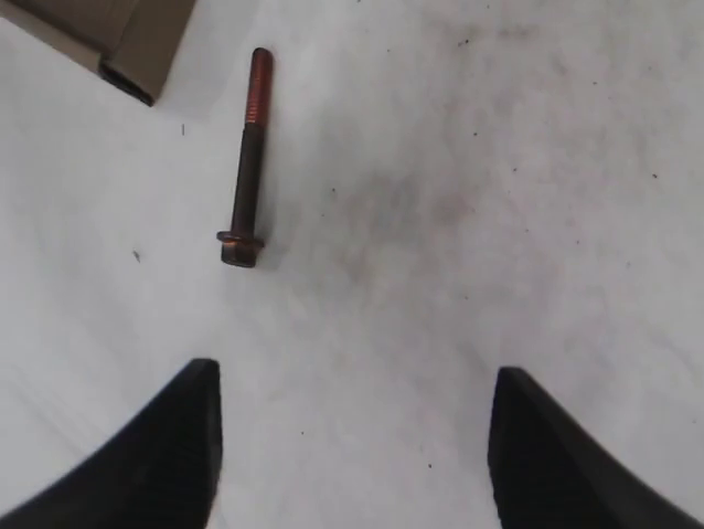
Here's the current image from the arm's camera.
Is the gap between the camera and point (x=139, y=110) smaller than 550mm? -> Yes
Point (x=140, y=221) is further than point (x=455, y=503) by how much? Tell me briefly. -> The range offset of point (x=140, y=221) beyond point (x=455, y=503) is 35mm.
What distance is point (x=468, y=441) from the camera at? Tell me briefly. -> The range from the camera to point (x=468, y=441) is 232mm.
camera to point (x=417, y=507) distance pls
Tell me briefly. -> Relative to the camera, point (x=417, y=507) sits at a depth of 234mm.
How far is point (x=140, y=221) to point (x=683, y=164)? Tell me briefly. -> Measured in 3D, the distance from point (x=140, y=221) to point (x=683, y=164) is 245mm.
